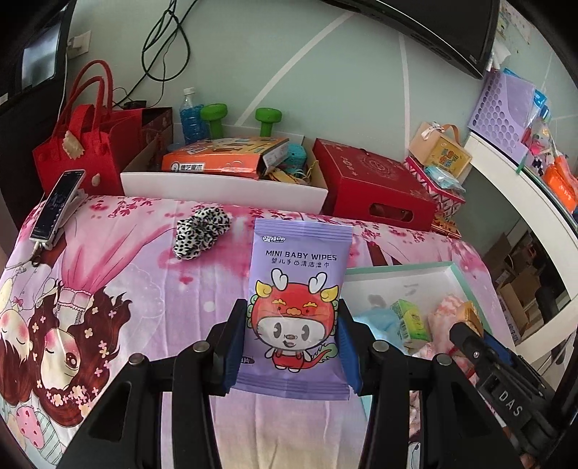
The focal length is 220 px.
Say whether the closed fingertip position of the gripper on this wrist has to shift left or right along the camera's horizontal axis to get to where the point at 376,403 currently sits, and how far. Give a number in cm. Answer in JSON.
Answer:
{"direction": "right", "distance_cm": 2.6}

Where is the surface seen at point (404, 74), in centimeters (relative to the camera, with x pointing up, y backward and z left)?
(54.5, -45.9, -36.4)

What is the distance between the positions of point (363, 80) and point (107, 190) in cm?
73.2

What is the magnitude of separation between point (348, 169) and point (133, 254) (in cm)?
47.8

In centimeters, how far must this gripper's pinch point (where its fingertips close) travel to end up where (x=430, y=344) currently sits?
16.6

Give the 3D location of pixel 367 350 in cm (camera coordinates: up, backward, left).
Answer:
(-3.9, -7.4, -3.0)

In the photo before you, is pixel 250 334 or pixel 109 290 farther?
pixel 109 290

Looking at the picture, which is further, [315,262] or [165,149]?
[165,149]

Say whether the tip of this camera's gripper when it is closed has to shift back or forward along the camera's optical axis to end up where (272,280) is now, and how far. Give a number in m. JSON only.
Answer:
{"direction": "back", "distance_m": 0.029}

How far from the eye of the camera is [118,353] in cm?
17.2

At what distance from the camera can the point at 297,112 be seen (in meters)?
0.567

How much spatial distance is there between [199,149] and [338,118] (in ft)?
1.410

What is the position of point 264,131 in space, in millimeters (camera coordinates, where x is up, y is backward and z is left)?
(329, -561, 66)

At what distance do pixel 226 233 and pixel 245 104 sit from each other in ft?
1.457

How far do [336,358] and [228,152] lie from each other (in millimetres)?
390

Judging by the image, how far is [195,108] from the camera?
47.2cm

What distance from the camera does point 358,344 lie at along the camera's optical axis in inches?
3.07

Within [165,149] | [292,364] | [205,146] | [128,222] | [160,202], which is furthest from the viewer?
[165,149]

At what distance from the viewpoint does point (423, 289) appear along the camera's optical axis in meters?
0.339

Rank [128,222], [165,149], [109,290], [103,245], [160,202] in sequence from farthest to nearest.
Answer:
[165,149], [160,202], [128,222], [103,245], [109,290]

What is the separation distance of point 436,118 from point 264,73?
0.611 m

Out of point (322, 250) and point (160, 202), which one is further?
point (160, 202)

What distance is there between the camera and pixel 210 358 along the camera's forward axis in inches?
2.82

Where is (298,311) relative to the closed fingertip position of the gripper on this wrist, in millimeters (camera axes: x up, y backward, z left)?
(6, 31, -5)

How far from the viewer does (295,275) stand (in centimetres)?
10.1

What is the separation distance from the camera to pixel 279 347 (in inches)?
3.80

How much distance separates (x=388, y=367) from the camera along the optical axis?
62 millimetres
